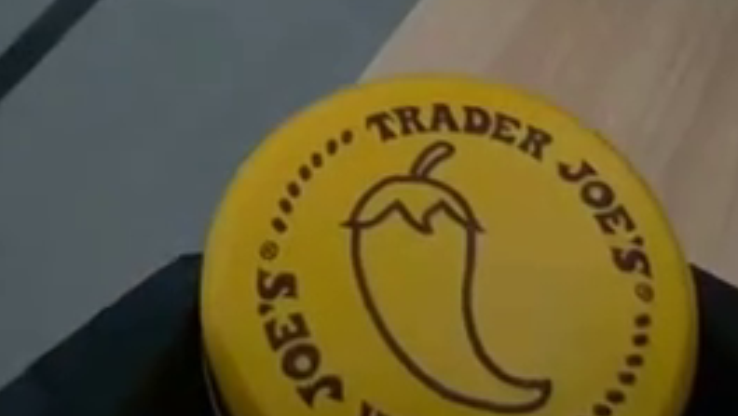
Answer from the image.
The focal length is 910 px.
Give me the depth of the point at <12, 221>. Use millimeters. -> approx. 1319 millimetres
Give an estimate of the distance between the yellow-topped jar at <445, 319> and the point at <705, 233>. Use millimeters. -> approx. 129 millimetres
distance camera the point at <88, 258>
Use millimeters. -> approx. 1278 millimetres
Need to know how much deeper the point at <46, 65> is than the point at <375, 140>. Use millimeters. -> approx. 1367 millimetres
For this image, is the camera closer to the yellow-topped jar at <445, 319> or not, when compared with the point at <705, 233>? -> yes
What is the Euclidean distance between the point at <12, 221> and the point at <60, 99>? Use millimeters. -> approx. 219 millimetres
